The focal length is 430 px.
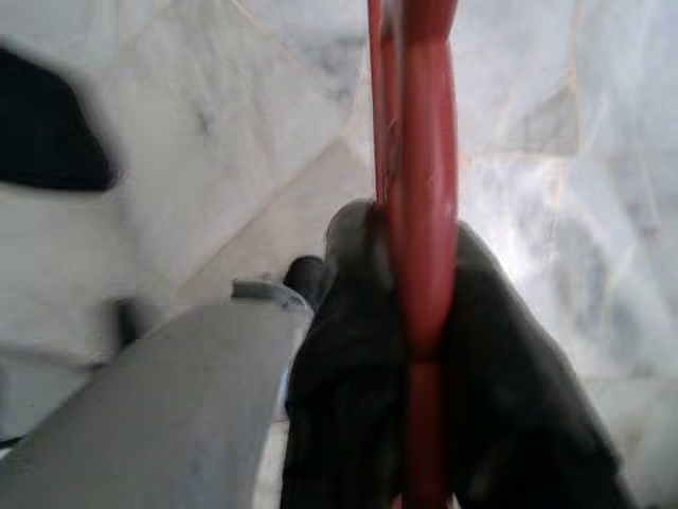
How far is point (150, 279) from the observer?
653mm

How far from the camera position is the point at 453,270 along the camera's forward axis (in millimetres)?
64

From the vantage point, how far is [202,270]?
64.9cm

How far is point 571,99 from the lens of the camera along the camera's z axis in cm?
63.4

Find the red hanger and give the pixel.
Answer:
[414, 211]

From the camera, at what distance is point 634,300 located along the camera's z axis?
66.0 cm

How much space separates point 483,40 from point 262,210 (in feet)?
1.362

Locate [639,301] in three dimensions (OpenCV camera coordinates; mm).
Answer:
(474, 77, 663)

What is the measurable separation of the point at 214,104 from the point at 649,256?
2.322 feet

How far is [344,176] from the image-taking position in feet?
2.096

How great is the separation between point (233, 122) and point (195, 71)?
3.76 inches

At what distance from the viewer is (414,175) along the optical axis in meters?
0.059

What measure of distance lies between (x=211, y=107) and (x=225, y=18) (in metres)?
0.133

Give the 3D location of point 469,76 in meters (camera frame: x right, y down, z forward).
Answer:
(0.197, -0.260, 0.630)

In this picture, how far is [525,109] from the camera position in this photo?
634 millimetres

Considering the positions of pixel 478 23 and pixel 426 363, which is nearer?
pixel 426 363

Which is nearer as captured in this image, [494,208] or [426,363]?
[426,363]
